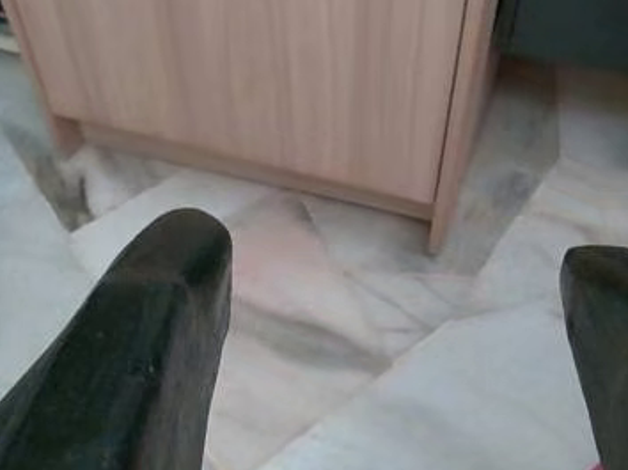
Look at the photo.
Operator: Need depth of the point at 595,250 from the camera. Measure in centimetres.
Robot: It's about 10.2cm away.
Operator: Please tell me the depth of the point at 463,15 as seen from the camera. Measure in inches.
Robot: Maybe 27.1in.
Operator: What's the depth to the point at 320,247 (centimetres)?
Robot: About 95.1cm from the camera.
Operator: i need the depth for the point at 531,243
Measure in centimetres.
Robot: Roughly 95.8cm.
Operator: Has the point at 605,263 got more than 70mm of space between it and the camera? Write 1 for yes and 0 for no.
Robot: 1
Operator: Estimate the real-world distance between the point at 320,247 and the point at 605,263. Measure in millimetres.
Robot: Best guess: 858mm.
